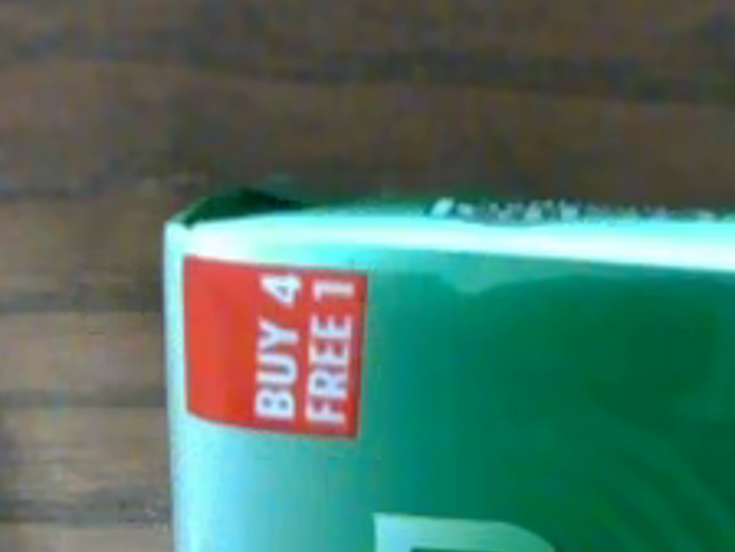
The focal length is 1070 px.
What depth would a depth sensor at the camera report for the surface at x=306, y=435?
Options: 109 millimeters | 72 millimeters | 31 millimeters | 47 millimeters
72 millimeters

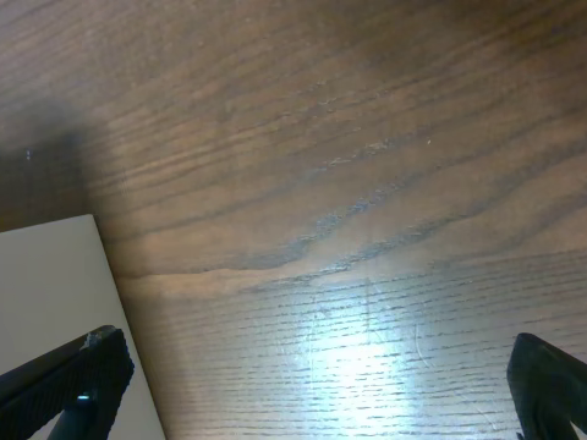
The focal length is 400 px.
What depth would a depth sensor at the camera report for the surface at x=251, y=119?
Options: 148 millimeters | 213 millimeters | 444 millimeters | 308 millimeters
213 millimeters

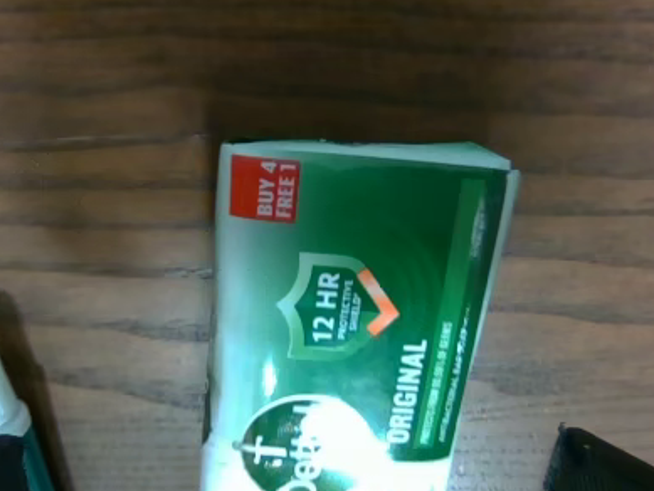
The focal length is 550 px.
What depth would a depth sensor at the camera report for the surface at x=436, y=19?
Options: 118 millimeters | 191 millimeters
118 millimeters

